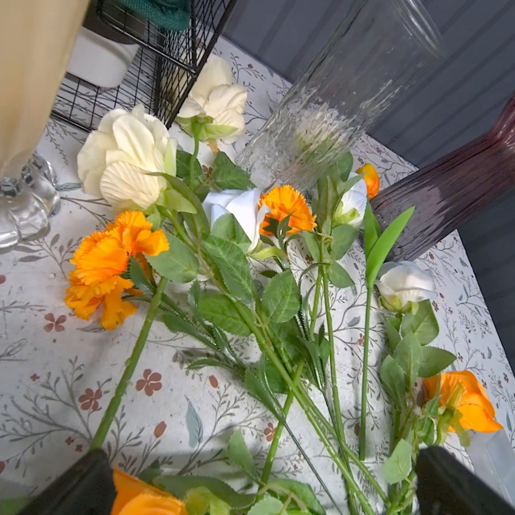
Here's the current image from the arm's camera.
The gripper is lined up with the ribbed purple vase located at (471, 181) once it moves 232 millimetres to the right and 24 millimetres up.
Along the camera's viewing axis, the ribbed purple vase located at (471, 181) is 351 millimetres out.
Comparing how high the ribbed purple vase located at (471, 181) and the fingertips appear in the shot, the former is higher.
